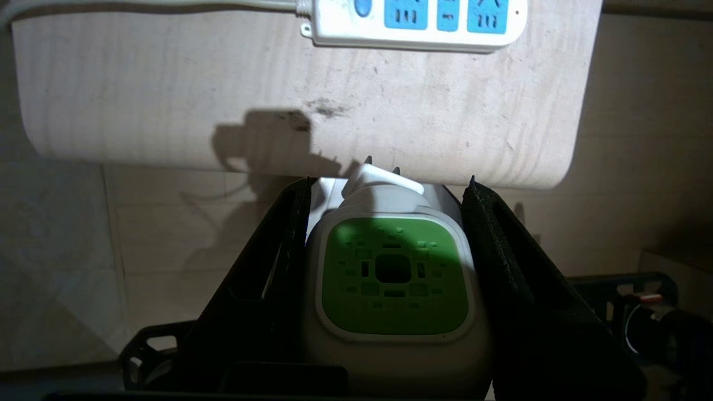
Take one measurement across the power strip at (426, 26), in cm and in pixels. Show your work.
Real size ≈ 17.9 cm
Edges: (301, 26), (524, 26)
Size in pixels = 524 - 301 = 223 px
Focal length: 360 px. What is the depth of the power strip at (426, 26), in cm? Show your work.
Depth = focal length × real size / size in pixels = 360 × 17.9 / 223 = 28.9 cm
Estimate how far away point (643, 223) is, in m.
1.159
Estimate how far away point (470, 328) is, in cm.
7.9
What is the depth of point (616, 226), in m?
1.154
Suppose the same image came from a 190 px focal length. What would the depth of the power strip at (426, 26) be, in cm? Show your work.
Depth = focal length × real size / size in pixels = 190 × 17.9 / 223 = 15.3 cm
